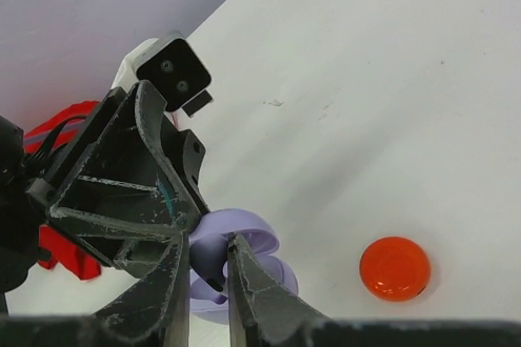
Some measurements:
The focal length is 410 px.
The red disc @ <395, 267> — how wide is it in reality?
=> 48 mm.
